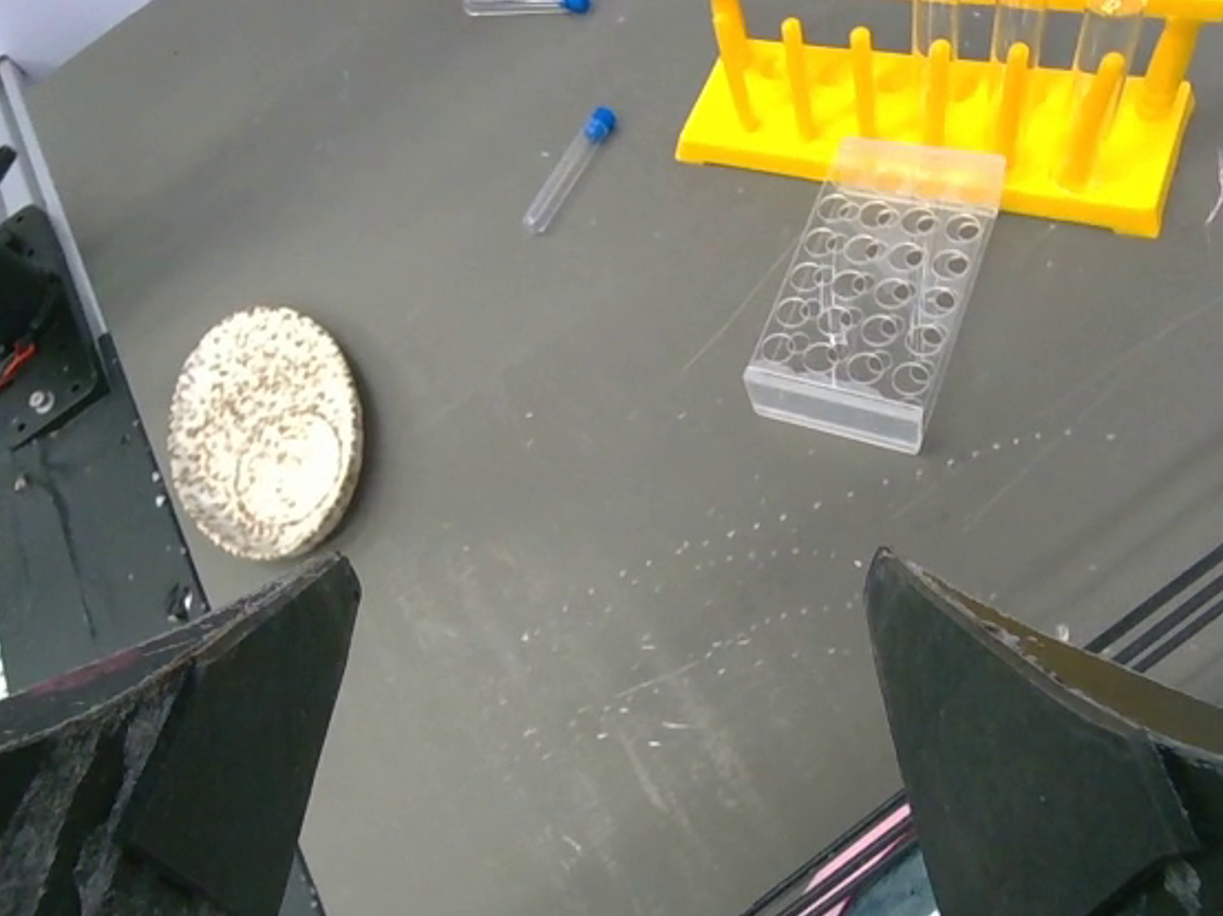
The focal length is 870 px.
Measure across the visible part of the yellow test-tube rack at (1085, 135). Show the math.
Actual size ≈ 22.5 cm
Edge pixels: (709, 80), (1186, 80)
Size in the image = 1186 - 709 = 477 px
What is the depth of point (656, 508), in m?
0.395
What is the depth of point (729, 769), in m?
0.342
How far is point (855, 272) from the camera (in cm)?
37.9
